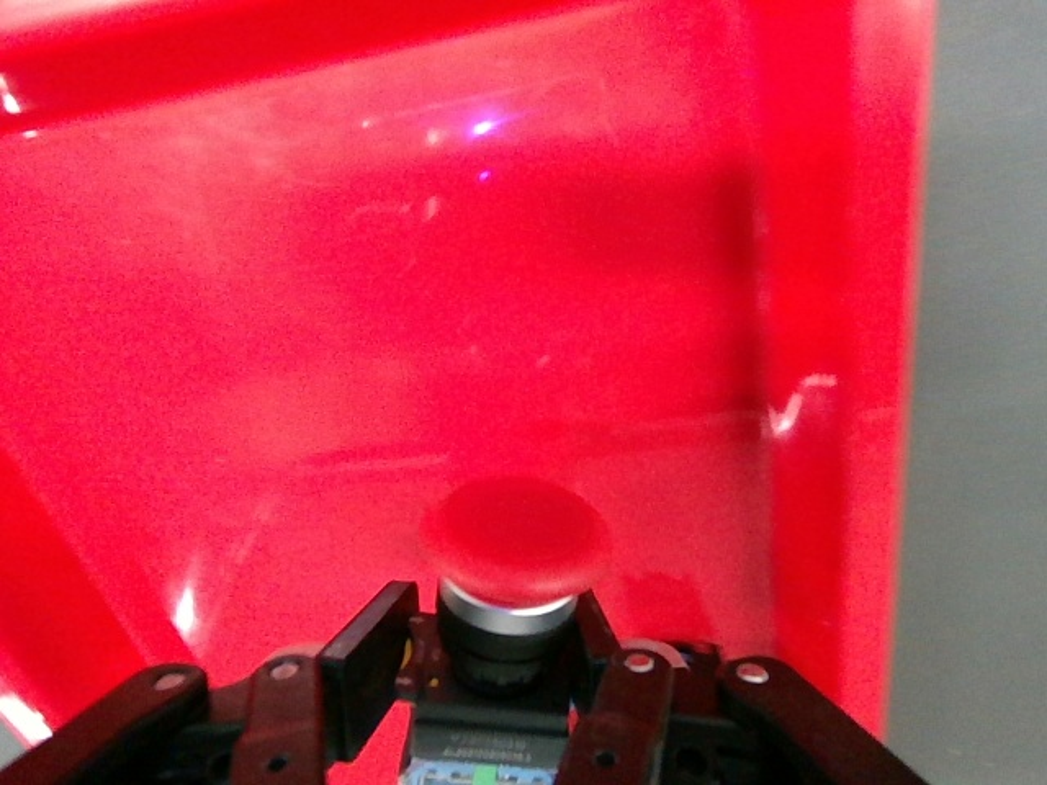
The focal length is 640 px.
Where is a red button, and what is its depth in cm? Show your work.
Pixel: (517, 540)
Endpoints: (424, 542), (609, 542)
Apparent size = 609 − 424 = 185 px
Real size ≈ 3.9 cm
Distance from the camera = focal length × real size / apparent size = 640 × 3.9 / 185 = 13.5 cm
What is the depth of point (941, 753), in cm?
25.8
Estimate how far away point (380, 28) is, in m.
0.137
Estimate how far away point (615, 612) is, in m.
0.220
